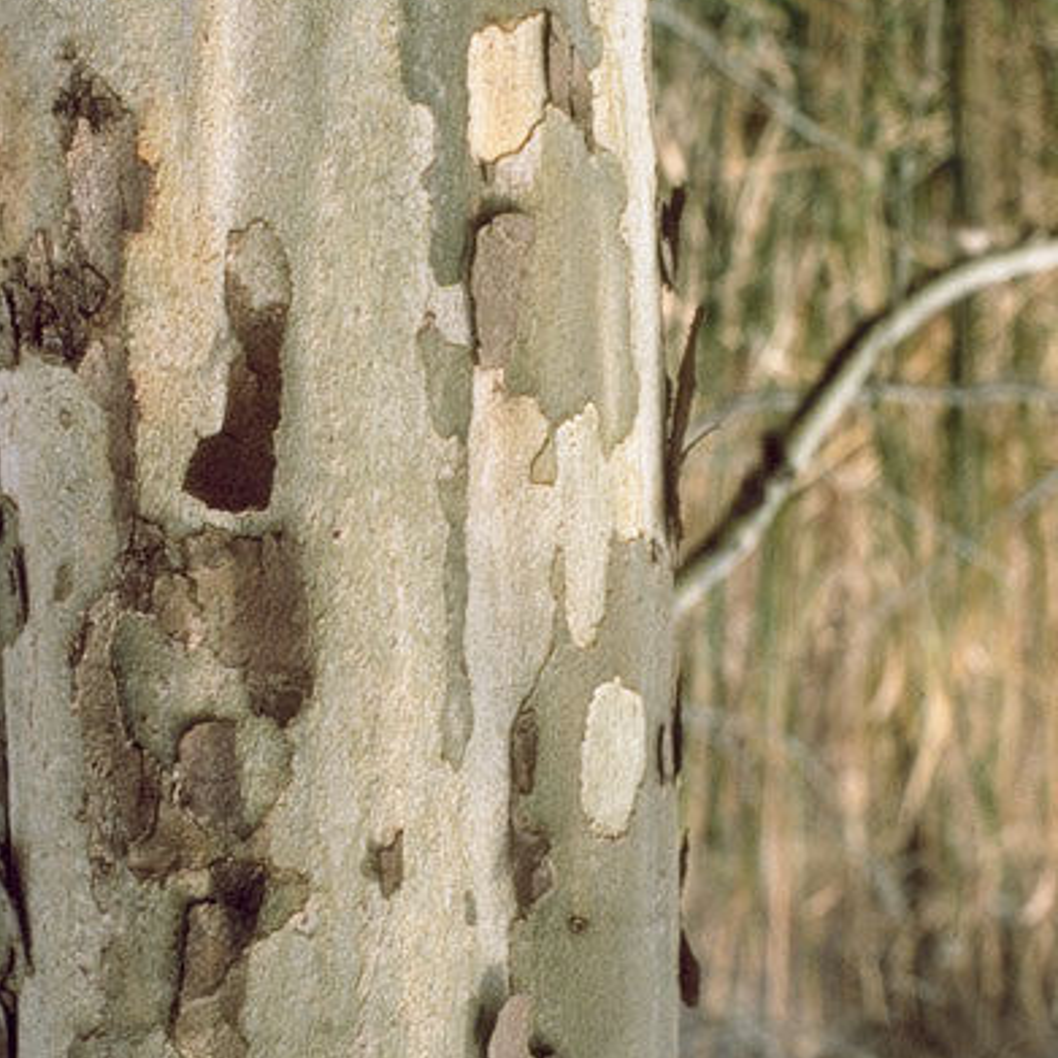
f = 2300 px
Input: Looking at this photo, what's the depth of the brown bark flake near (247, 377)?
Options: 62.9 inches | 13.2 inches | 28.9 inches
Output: 28.9 inches
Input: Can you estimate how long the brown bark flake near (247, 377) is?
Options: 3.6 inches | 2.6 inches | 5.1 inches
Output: 3.6 inches
